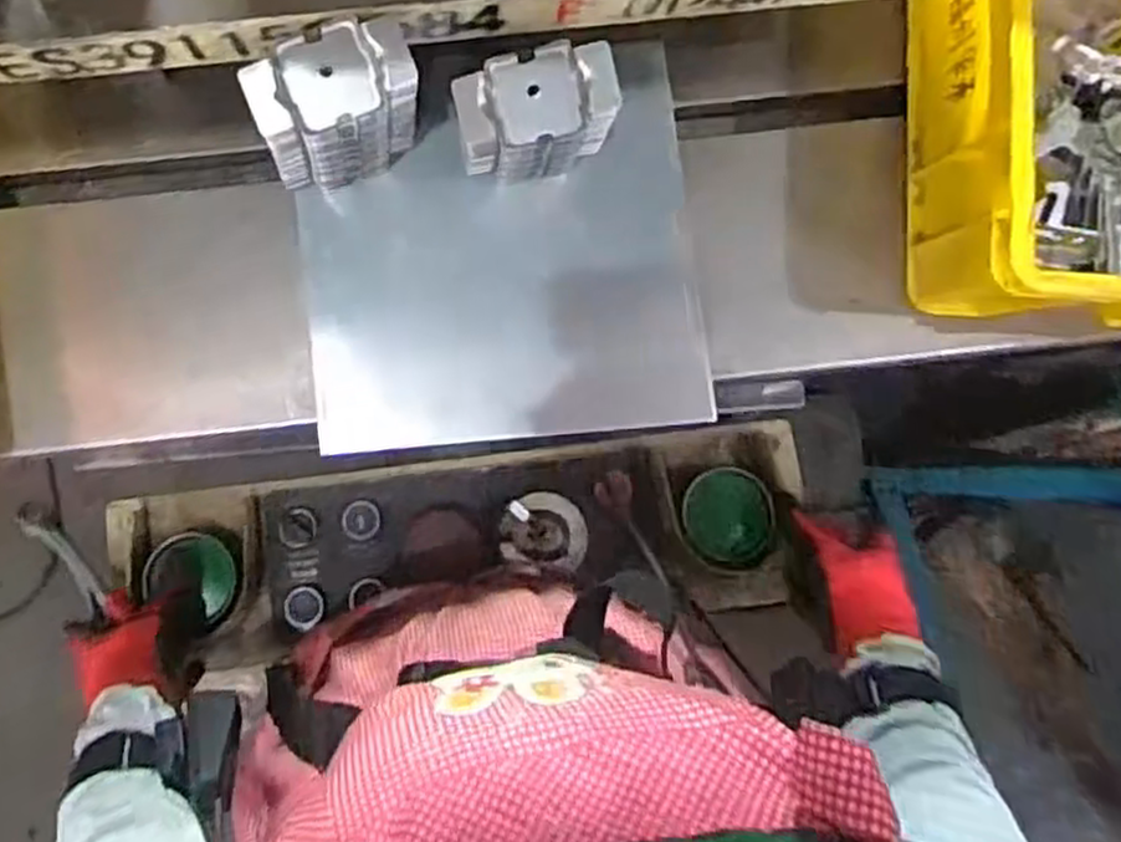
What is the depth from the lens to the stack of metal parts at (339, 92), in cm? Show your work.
Opposite edges: (260, 136), (417, 69)
Physical size across the line of sight ≈ 10.4 cm
Apparent size = √((417 - 260)² + (136 - 69)²) = 171 px
Focal length ≈ 910 px
Distance from the camera = focal length × physical size / apparent size = 910 × 10.4 / 171 = 55.3 cm
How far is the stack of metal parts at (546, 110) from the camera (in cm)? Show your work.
Opposite edges: (453, 104), (622, 104)
Physical size across the line of sight ≈ 10.6 cm
Apparent size = 622 - 453 = 169 px
Distance from the camera = focal length × physical size / apparent size = 910 × 10.6 / 169 = 57.1 cm
